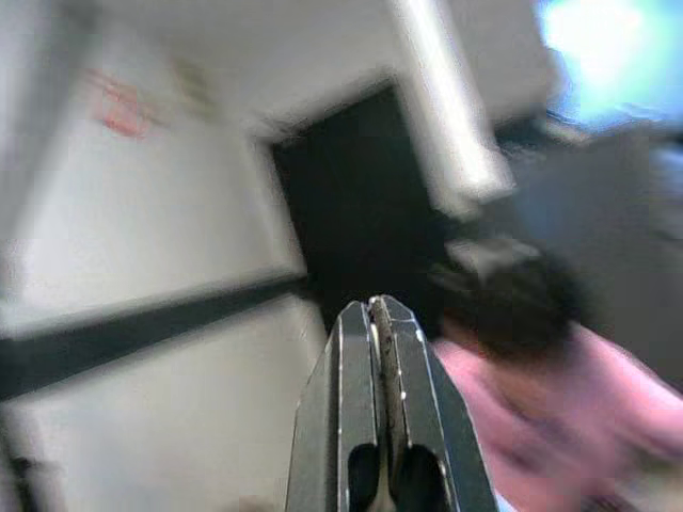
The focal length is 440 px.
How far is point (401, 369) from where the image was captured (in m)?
0.079

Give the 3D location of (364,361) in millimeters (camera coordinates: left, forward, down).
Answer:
(-3, 80, 20)

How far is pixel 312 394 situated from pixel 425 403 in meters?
0.019

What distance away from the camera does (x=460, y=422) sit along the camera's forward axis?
71 millimetres

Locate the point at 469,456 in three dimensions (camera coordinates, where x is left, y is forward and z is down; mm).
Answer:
(-18, 66, 31)

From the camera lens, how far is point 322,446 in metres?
0.065

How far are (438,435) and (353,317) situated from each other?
0.032m

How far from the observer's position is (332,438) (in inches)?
2.60

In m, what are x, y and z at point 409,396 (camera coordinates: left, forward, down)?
(-0.011, 0.074, 0.024)

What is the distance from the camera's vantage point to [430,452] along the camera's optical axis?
65 millimetres

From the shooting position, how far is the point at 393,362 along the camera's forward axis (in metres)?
0.082

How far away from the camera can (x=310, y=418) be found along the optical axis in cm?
7.1

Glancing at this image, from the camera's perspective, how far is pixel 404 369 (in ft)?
0.260

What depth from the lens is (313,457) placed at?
0.213 ft
